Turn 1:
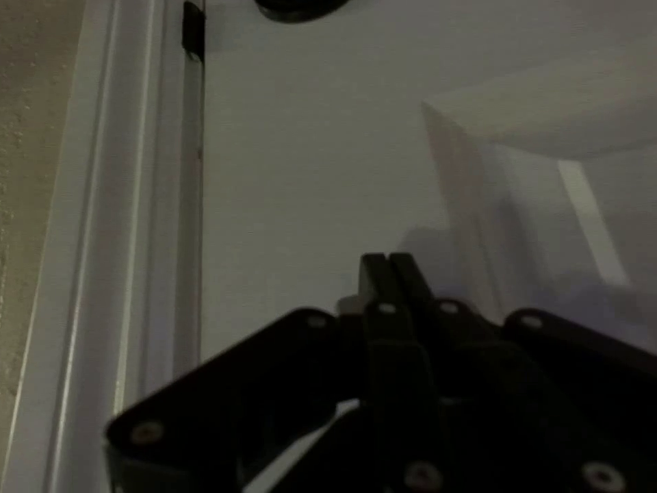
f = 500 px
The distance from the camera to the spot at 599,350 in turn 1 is 11.3 cm.
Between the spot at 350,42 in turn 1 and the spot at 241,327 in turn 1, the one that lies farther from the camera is the spot at 350,42 in turn 1.
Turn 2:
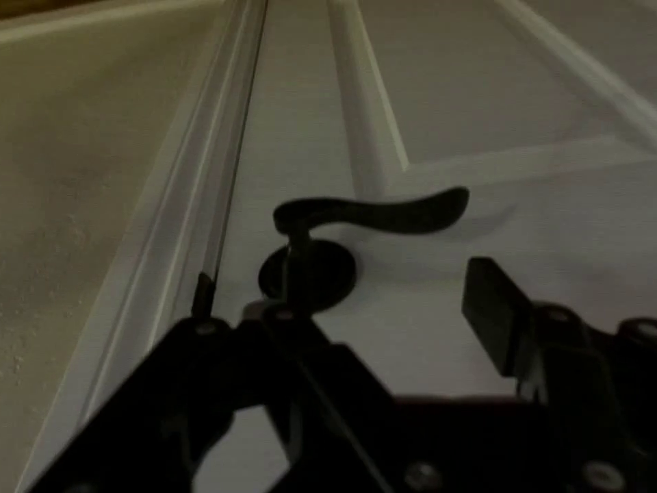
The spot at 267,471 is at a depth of 24.0 cm.
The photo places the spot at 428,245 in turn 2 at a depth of 33.0 cm.
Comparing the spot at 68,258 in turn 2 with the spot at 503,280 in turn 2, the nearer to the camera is the spot at 503,280 in turn 2.
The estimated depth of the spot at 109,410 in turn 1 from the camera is 19.1 cm.
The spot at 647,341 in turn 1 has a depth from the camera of 17.8 cm.
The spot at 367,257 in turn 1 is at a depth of 16.5 cm.
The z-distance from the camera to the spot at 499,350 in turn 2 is 14.7 cm.
